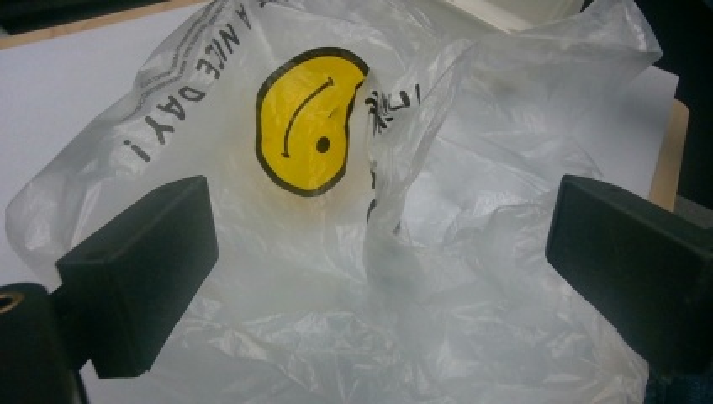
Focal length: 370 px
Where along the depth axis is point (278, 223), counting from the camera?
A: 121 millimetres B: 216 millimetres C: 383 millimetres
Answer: B
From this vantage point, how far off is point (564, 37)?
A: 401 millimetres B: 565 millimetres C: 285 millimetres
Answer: C
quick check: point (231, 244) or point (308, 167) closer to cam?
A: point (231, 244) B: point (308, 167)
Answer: A
